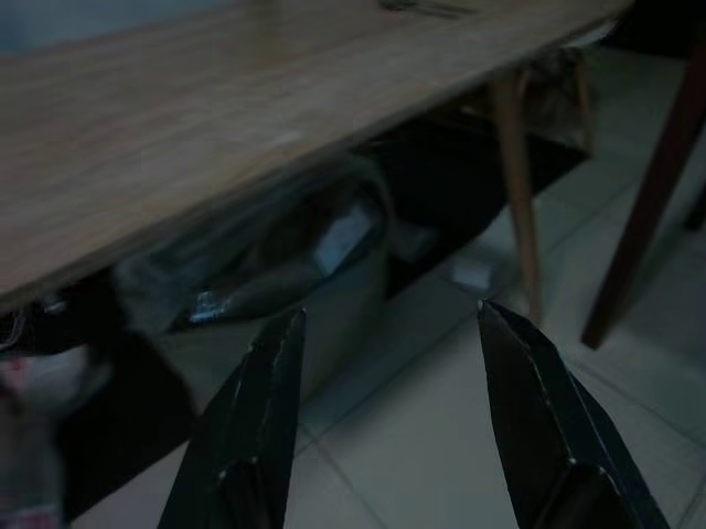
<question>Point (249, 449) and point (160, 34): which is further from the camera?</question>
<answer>Point (160, 34).</answer>
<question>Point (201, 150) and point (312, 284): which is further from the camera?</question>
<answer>Point (312, 284).</answer>
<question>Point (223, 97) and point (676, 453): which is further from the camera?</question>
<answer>Point (676, 453).</answer>
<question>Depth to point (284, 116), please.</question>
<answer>44.5 cm.</answer>
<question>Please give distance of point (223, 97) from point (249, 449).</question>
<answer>49.4 cm.</answer>
